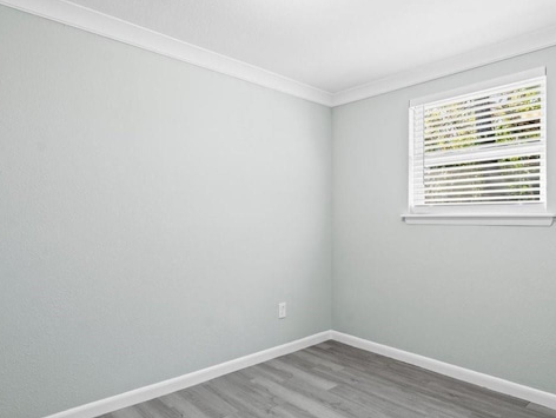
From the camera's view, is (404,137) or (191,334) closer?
(191,334)

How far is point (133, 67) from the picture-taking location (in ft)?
8.27

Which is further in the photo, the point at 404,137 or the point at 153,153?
the point at 404,137

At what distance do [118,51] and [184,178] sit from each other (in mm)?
926

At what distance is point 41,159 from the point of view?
2157 mm

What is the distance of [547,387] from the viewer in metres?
2.57

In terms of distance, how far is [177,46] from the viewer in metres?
2.71

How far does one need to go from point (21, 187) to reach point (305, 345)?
2.66 metres

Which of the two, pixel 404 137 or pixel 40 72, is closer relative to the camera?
pixel 40 72

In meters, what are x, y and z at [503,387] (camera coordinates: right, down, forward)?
(1.54, 1.23, 2.74)

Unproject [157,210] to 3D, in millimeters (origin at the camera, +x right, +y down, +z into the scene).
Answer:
(-826, 7, 2628)

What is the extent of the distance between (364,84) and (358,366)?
246cm

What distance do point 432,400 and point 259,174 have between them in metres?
2.06

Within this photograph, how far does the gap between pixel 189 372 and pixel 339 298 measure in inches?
64.9

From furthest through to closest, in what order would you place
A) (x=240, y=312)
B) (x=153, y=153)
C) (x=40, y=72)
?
(x=240, y=312)
(x=153, y=153)
(x=40, y=72)

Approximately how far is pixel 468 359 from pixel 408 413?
80cm

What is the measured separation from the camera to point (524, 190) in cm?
270

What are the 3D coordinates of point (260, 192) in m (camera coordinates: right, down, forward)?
(-0.15, -0.14, 3.29)

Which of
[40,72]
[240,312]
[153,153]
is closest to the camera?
[40,72]

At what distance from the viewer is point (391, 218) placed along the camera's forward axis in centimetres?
343

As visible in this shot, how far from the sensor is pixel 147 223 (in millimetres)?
2580

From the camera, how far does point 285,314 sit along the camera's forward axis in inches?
137

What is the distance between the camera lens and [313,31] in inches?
101
